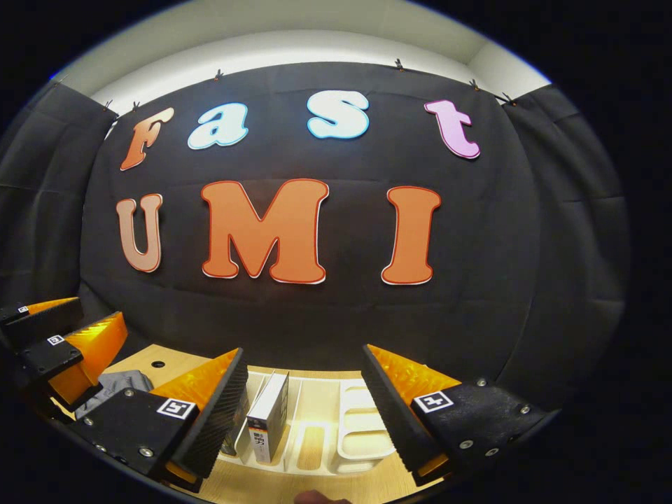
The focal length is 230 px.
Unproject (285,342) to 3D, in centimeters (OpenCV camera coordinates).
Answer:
(-15.5, 34.0, 67.5)

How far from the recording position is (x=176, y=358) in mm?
614

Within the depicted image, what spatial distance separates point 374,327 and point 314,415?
352mm

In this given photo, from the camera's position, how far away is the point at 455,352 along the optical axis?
68.8cm

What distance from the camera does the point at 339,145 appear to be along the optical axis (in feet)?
1.92

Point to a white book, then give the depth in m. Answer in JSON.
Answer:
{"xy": [269, 416], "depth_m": 0.238}

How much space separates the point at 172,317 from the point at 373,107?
1.10 meters

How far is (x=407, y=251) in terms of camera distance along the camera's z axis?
62.4 cm

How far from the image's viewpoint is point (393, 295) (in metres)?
0.65

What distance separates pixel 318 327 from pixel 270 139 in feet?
2.21

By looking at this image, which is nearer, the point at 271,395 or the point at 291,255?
the point at 271,395

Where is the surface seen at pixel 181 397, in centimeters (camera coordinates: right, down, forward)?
(-6.7, 7.8, 6.4)

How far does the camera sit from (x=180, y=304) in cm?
64.4

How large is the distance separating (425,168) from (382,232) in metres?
0.26

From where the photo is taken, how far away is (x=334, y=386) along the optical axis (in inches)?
16.34

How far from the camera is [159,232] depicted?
602 millimetres
